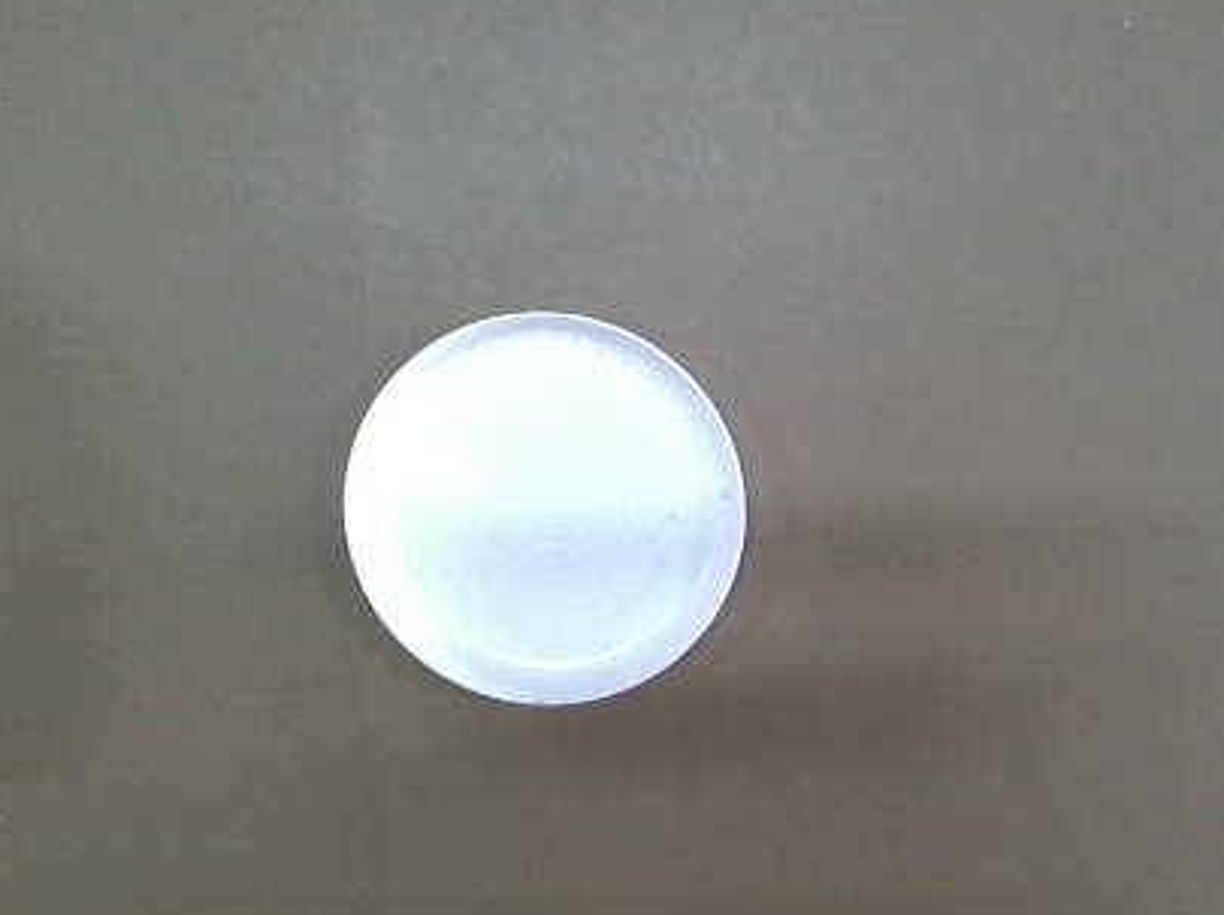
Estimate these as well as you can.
Question: Can I get the width of the pink plate near (539, 508)?
a) 11.8 centimeters
b) 18.6 centimeters
Answer: b) 18.6 centimeters

